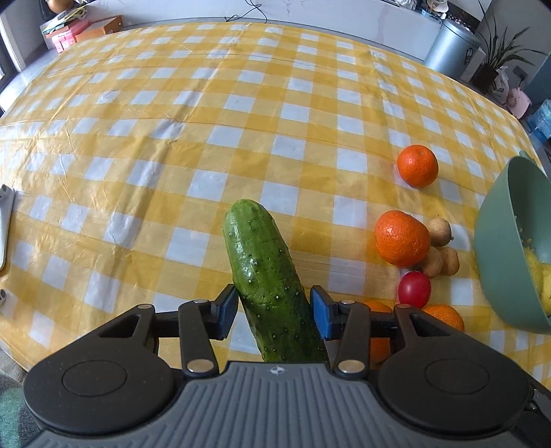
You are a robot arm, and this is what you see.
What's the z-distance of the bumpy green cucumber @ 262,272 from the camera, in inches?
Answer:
5.4 in
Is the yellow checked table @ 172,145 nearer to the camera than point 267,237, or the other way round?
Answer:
point 267,237
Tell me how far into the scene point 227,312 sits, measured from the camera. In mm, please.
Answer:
112 mm
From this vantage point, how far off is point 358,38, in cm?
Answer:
120.1 cm
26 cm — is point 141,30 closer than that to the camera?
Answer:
no
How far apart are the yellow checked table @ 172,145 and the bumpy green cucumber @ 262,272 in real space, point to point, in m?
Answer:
0.169 m
